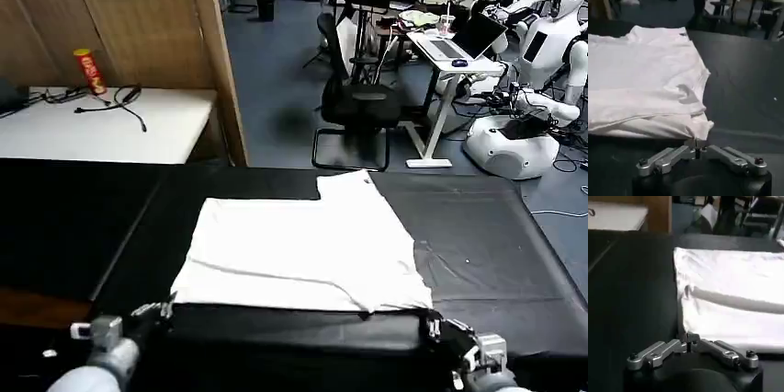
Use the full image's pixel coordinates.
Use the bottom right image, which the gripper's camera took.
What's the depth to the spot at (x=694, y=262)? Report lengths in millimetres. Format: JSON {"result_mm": 426}
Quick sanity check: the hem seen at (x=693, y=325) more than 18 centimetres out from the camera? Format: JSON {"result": true}
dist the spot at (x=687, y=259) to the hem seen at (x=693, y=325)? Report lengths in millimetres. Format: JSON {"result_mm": 238}
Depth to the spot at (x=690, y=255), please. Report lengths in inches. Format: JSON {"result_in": 17.9}
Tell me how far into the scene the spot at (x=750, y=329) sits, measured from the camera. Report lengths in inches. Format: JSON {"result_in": 9.8}
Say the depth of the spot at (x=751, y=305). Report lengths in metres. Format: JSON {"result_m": 0.295}
